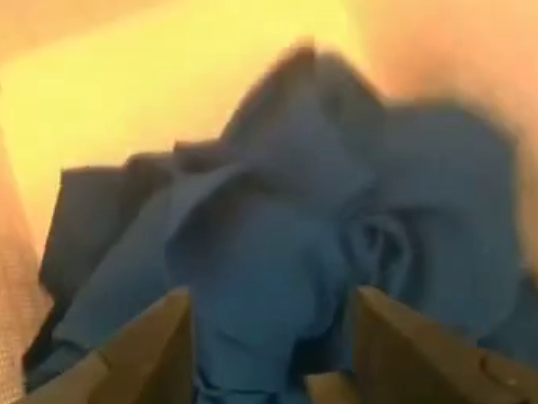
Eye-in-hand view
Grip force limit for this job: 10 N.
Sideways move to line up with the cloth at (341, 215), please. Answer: Right: 4.2 cm.
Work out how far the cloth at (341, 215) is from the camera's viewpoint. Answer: Approximately 20.8 cm.
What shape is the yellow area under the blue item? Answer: Flat, with straight edges
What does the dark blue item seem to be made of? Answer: It seems to be made of soft fabric.
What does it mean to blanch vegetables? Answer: Boil briefly, then cool quickly
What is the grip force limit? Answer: 10 N
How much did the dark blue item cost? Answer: Can't tell from the photo.
